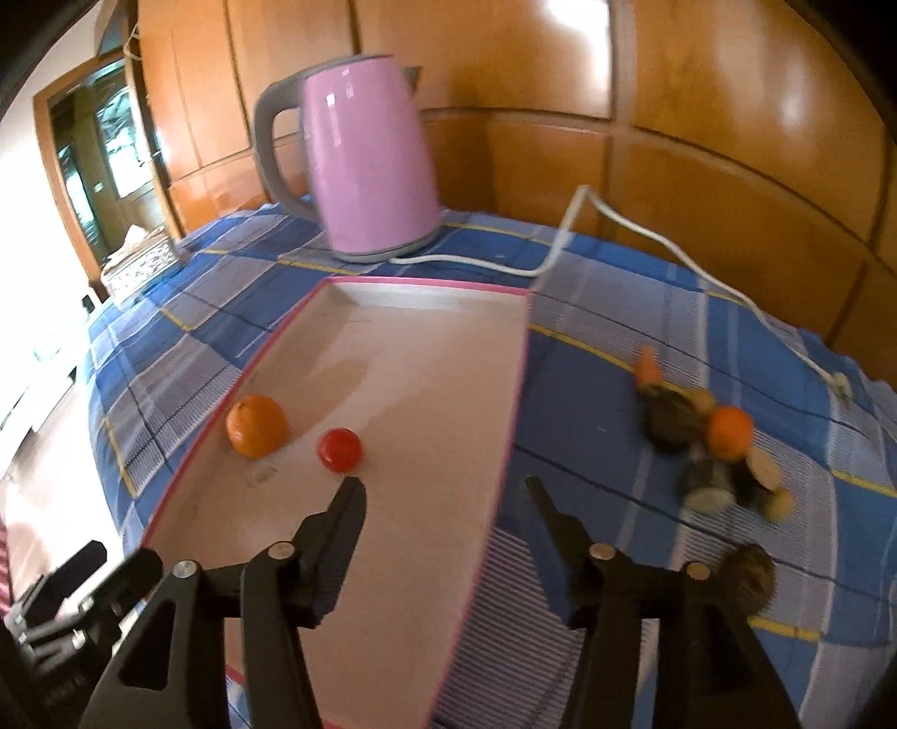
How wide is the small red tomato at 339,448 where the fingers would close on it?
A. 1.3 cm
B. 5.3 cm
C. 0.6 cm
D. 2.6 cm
D

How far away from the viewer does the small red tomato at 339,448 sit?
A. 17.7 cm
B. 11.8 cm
A

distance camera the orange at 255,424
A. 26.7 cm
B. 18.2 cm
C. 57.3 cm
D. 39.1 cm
B

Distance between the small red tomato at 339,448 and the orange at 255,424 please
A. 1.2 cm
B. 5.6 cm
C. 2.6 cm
B

